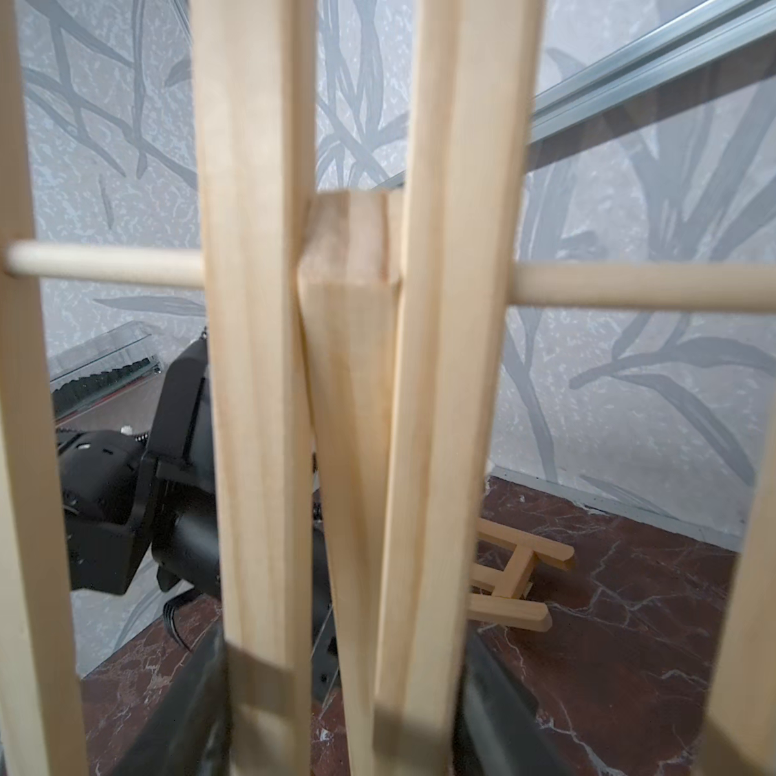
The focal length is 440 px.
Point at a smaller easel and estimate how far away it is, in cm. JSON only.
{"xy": [502, 607], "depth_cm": 40.1}
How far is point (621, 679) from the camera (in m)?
0.343
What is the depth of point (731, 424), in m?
0.378
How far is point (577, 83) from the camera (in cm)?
31.2
